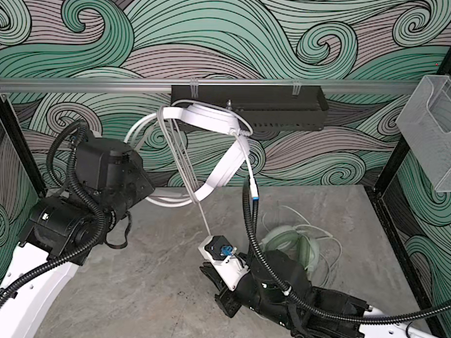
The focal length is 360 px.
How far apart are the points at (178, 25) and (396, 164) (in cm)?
82.7
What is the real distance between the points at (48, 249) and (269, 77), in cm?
80.5
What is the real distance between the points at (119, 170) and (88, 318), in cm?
60.0
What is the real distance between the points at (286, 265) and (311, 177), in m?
0.85
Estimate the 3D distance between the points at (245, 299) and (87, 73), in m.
0.75
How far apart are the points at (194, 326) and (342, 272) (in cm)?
45.7
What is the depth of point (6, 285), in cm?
40.7
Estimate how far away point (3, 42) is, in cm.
90.9
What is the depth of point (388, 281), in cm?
101.6
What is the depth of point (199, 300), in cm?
97.1
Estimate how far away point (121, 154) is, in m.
0.46
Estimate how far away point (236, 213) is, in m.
1.19
